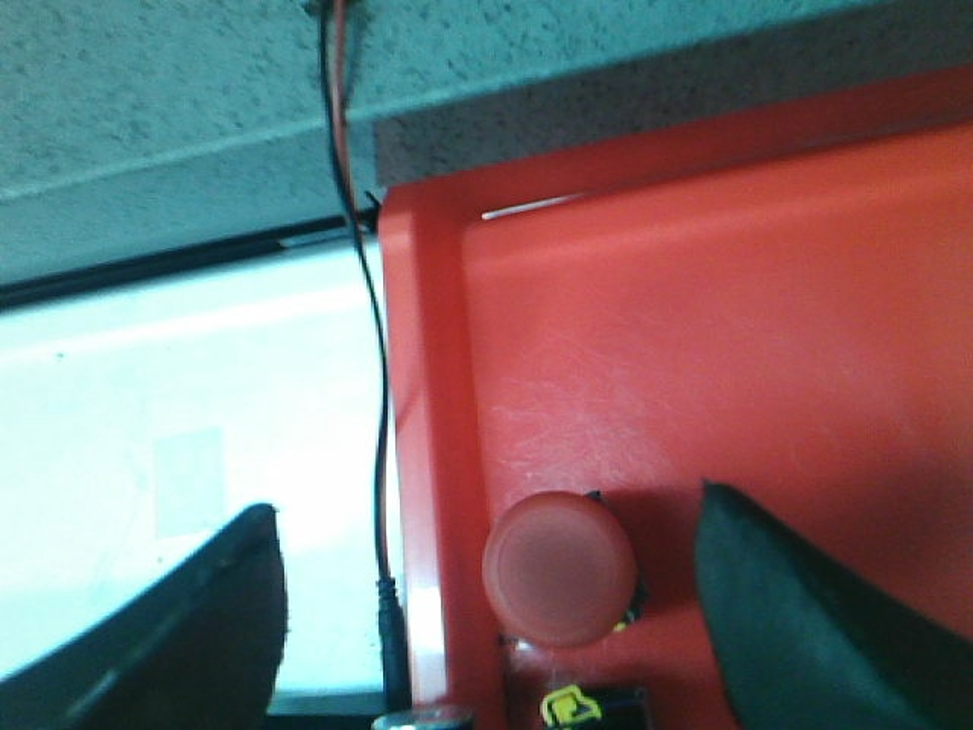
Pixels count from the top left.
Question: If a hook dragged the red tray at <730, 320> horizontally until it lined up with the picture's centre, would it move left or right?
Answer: left

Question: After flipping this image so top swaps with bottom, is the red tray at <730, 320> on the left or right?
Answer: right

